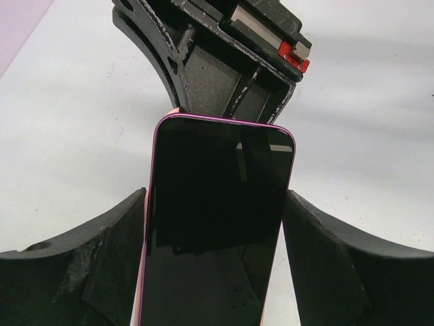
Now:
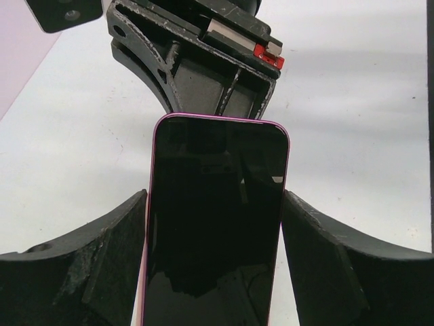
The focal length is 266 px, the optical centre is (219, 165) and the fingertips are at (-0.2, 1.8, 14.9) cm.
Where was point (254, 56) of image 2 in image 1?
[279, 55]
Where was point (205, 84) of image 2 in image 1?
[217, 76]
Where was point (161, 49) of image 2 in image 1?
[173, 33]
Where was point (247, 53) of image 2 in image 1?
[272, 52]
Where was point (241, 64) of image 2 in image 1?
[263, 61]
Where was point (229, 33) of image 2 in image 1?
[254, 25]
